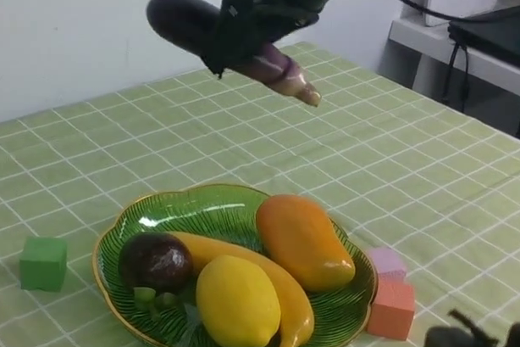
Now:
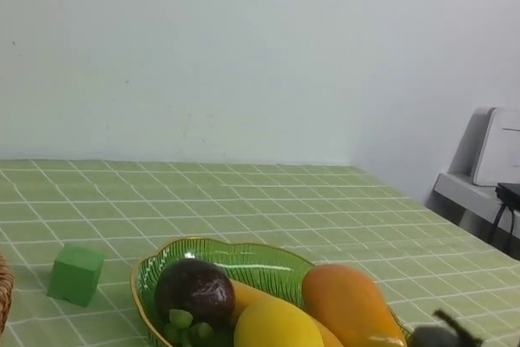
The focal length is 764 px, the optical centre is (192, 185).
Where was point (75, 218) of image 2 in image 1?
[35, 190]
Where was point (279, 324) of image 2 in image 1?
[232, 287]
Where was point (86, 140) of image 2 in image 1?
[31, 93]
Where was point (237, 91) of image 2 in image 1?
hidden
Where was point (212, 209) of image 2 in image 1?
[167, 138]
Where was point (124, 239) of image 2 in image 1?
[85, 202]
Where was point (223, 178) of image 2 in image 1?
[173, 96]
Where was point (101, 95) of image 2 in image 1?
[33, 49]
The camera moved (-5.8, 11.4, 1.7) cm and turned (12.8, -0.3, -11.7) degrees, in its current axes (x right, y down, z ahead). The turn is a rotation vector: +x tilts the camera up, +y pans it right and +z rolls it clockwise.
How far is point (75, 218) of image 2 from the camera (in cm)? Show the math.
In image 1: (35, 190)
Lens distortion: small
Without the rotation = (35, 190) rotated by (-12.8, 0.3, 11.7) degrees = (20, 330)
Parallax in y = 330 − 218 = 112 px
Pixels from centre = 330 − 185 = 145 px
Depth = (focal length × move down − pixels from centre × move ahead) / parallax = (764 × 11.4 − 145 × 1.7) / 112 = (8709.6 − 246.5) / 112 = 8463.1 / 112 = 75.6 cm
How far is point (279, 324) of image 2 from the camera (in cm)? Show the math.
In image 1: (232, 287)
Lens distortion: small
Without the rotation = (232, 287) rotated by (-12.8, 0.3, 11.7) degrees = (198, 475)
Parallax in y = 475 − 324 = 151 px
Pixels from centre = 475 − 185 = 290 px
Depth = (focal length × move down − pixels from centre × move ahead) / parallax = (764 × 11.4 − 290 × 1.7) / 151 = (8709.6 − 493) / 151 = 8216.6 / 151 = 54.4 cm
